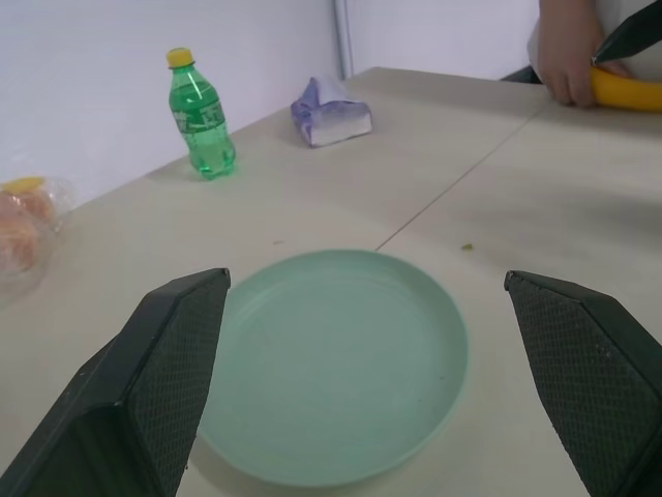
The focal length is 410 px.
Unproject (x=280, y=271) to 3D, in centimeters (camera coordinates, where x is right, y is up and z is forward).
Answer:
(-4.5, -1.9, 36.3)

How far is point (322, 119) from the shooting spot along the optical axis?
571 mm

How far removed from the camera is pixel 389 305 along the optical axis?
324 mm

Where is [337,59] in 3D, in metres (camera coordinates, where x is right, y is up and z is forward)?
(0.014, 0.392, 0.834)

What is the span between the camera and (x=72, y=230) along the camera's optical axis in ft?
1.648

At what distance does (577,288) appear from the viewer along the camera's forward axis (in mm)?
82

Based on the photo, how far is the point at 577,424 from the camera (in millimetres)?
75

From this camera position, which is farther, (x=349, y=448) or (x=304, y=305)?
(x=304, y=305)

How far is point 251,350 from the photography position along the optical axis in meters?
0.306

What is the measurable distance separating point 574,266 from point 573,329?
30.3 cm

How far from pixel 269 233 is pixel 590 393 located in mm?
382

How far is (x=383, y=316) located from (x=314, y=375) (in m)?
0.071

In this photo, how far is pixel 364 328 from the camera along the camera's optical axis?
310mm

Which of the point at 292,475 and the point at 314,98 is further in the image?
the point at 314,98

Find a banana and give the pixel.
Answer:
[626, 92]

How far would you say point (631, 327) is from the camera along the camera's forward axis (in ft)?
0.227

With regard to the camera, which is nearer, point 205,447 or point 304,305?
point 205,447

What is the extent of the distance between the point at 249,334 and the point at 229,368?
3.2 centimetres
